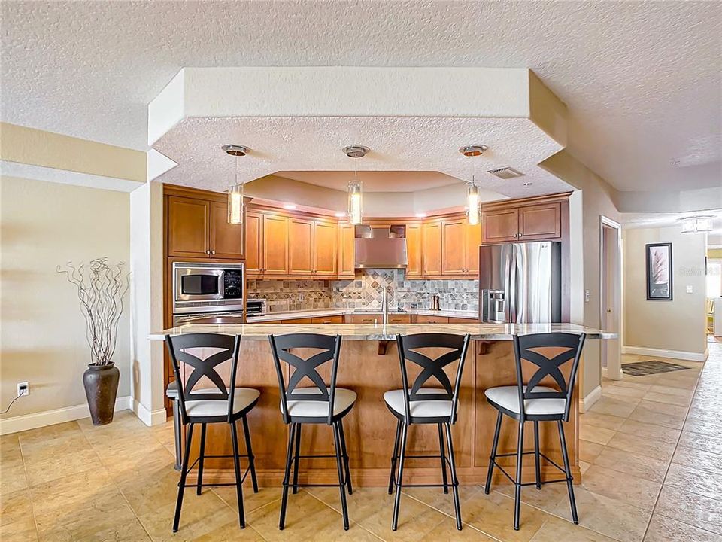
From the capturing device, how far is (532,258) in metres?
4.18

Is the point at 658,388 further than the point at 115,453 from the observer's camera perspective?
Yes

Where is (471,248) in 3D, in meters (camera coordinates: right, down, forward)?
(1.50, -0.31, 5.10)

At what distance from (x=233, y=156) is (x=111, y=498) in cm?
243

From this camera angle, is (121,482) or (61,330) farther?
(61,330)

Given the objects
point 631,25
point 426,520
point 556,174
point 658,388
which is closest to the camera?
point 631,25

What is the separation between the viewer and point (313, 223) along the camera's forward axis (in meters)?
5.28

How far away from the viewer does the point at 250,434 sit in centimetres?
262

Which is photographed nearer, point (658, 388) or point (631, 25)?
point (631, 25)

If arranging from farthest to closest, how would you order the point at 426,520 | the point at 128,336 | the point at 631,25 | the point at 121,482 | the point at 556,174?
the point at 128,336, the point at 556,174, the point at 121,482, the point at 426,520, the point at 631,25

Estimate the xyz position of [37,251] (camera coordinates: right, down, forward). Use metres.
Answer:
(-3.02, -0.18, 3.54)

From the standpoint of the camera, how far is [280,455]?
2590 millimetres

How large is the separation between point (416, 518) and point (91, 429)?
3.10m

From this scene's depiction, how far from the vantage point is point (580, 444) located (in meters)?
3.17

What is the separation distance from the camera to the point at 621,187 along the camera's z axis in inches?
196

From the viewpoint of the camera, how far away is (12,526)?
2.15 m

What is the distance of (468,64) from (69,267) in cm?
396

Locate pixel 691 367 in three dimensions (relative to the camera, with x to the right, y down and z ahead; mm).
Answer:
(5207, 1522, 5957)

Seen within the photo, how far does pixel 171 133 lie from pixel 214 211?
1.71 m

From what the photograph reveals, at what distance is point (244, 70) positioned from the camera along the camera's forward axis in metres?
2.17

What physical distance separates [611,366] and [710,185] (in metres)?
2.59

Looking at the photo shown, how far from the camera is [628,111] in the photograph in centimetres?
273

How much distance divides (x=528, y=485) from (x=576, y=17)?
2.49 metres
